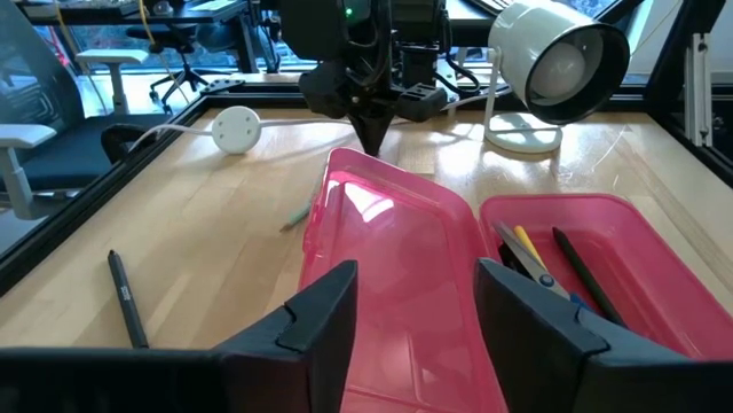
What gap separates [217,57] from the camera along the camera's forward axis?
10.151ft

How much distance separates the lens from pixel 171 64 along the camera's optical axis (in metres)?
3.210

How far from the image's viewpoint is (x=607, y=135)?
0.521 metres

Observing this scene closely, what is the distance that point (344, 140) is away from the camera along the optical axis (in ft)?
1.764

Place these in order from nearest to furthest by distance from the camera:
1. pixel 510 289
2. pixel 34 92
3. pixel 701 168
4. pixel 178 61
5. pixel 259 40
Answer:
pixel 510 289 < pixel 701 168 < pixel 34 92 < pixel 259 40 < pixel 178 61

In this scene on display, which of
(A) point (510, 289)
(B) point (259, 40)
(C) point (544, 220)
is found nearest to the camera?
(A) point (510, 289)

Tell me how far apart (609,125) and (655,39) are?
14.9 cm

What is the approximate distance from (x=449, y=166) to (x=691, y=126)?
34.0 centimetres

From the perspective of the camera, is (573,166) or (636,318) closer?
(636,318)

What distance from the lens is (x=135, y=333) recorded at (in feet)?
0.937

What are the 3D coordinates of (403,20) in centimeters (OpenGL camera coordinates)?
(4.7, 26.3, -51.1)

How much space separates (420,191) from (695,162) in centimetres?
38.3

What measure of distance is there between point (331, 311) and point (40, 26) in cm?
249.0

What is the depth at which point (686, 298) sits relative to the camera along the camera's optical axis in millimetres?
271

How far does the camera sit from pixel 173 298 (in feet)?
1.045

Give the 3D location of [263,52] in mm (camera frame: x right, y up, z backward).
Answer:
(-653, 976, -2280)

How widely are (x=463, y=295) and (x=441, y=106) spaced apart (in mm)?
196

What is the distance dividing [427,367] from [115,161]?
0.515 meters

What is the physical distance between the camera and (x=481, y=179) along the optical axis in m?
0.445

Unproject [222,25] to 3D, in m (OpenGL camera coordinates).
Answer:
(-0.870, 1.091, -2.178)

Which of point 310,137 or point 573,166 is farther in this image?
point 310,137

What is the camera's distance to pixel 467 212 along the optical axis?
331 millimetres

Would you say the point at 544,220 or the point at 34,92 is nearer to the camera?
the point at 544,220
